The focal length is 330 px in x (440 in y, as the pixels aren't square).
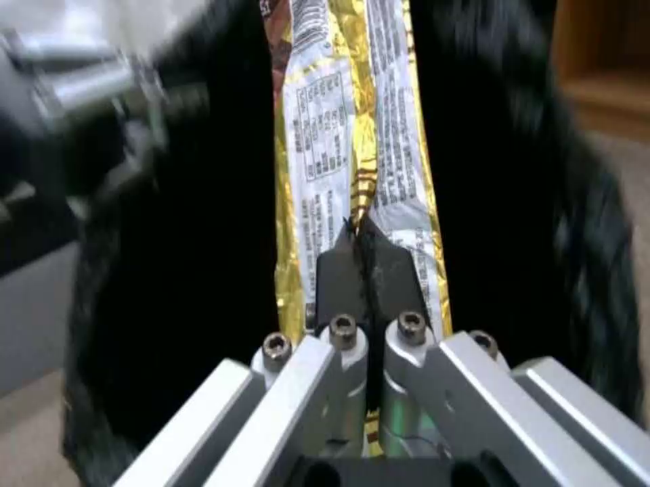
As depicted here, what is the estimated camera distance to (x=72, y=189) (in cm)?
14.9

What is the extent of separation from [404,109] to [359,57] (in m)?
0.028

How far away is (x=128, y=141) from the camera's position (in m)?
0.167

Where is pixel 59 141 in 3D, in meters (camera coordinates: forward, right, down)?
(0.141, -0.115, -0.034)

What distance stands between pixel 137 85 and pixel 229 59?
6.1cm

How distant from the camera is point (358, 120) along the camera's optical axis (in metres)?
0.143

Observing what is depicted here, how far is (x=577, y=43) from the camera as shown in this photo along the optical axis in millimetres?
880

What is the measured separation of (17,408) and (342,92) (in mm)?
738

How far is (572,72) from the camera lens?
90.2cm

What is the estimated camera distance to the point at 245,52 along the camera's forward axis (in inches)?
8.32

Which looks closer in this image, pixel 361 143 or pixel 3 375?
pixel 361 143

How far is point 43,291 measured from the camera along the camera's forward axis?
559 millimetres

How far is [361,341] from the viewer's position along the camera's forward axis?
93mm

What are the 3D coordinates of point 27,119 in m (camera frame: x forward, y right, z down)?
(0.135, -0.123, -0.039)

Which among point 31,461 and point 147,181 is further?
point 31,461

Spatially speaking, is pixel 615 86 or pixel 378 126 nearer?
pixel 378 126

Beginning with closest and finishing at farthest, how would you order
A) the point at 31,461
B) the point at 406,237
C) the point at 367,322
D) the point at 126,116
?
1. the point at 367,322
2. the point at 406,237
3. the point at 126,116
4. the point at 31,461

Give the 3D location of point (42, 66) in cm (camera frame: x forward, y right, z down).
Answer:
(14.2, -12.4, -5.8)

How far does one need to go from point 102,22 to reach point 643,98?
3.482 feet

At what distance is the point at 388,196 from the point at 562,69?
1020mm

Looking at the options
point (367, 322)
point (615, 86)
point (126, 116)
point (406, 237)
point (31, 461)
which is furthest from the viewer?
point (615, 86)

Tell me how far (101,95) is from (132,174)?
3.0cm

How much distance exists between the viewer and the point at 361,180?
14.0cm
